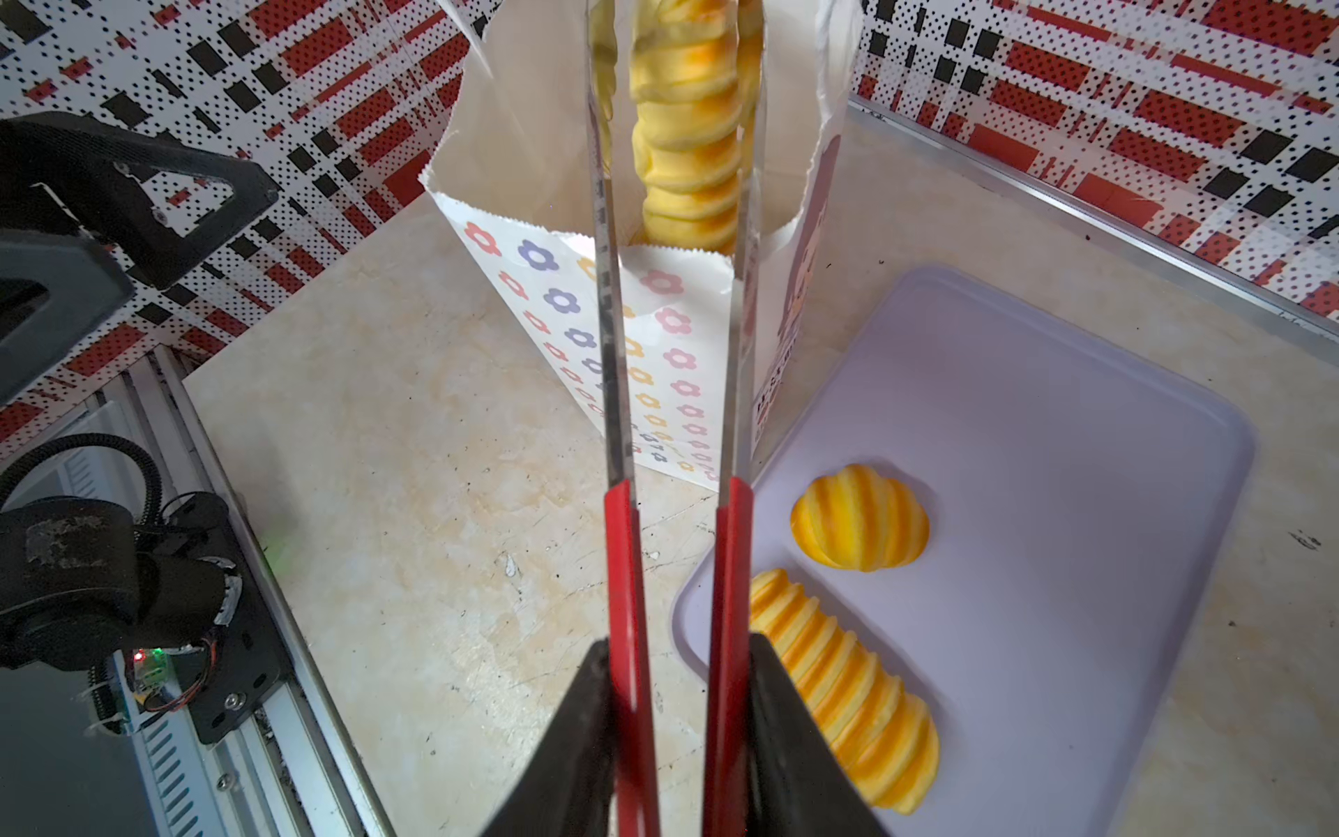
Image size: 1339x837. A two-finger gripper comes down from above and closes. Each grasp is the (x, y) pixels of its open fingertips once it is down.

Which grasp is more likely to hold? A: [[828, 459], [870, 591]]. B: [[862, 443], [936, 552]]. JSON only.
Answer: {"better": "A", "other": "slips"}

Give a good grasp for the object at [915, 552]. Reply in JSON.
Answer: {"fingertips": [[839, 458], [878, 588]]}

